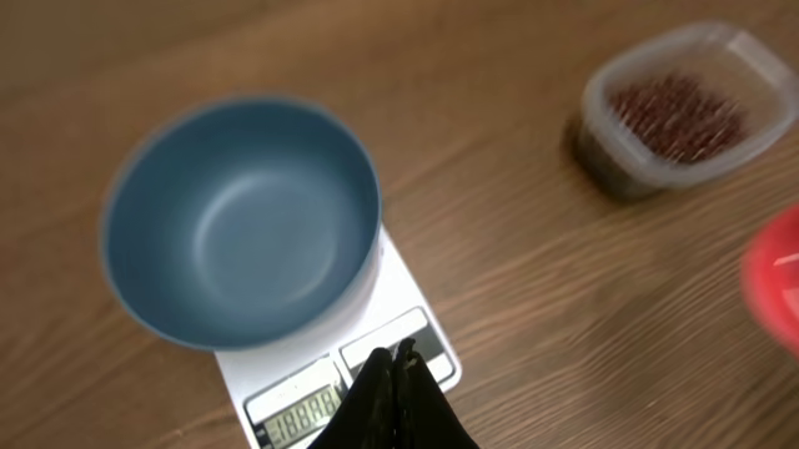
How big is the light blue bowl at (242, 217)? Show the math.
Physical span ≈ 16.4 cm
Edges: (115, 292), (365, 153)
Apparent span = √((365 - 115)² + (292 - 153)²) = 286 px
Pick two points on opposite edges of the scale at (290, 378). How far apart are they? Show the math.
Physical span ≈ 15.0 cm
Edges: (234, 406), (425, 303)
Apparent span = √((425 - 234)² + (406 - 303)²) = 217 px
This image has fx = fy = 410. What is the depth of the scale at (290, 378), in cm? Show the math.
Depth = focal length × physical span / apparent span = 410 × 15.0 / 217 = 28.3 cm
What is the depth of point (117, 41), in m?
0.425
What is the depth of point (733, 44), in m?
0.342
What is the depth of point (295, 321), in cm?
27.7
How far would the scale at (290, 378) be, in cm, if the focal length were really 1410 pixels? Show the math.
Depth = focal length × physical span / apparent span = 1410 × 15.0 / 217 = 97.5 cm
